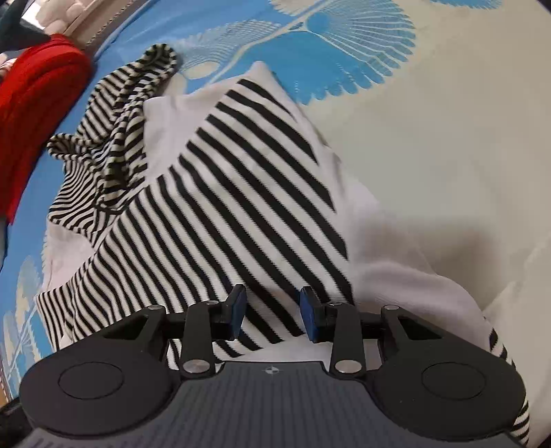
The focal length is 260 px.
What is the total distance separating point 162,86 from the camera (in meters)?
0.303

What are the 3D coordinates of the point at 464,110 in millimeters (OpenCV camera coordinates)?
(167, -106, 160)

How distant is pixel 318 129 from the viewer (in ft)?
0.669

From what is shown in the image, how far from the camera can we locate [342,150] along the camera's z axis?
0.635 feet

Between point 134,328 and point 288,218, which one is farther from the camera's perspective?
point 288,218

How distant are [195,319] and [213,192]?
13.9 centimetres

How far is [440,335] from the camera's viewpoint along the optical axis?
0.209 ft

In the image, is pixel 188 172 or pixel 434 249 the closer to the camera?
pixel 434 249

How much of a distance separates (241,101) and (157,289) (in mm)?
188

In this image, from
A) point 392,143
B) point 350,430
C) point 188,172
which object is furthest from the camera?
point 188,172

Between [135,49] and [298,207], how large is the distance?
0.540 m

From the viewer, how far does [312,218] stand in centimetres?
17.4

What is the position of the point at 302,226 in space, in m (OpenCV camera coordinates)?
(0.020, -0.003, 0.176)

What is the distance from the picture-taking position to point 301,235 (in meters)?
0.175

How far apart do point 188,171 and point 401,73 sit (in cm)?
22.2

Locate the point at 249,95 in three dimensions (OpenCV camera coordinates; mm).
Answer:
(-21, -124, 211)

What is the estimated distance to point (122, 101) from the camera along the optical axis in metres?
0.296

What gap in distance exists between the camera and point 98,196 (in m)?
0.285

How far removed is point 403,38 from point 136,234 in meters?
0.346

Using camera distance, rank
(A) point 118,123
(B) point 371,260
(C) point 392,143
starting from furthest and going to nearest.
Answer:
1. (A) point 118,123
2. (C) point 392,143
3. (B) point 371,260

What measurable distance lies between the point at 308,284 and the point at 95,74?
721mm

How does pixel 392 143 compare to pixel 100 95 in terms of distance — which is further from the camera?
pixel 100 95

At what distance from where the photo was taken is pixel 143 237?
22.2 cm
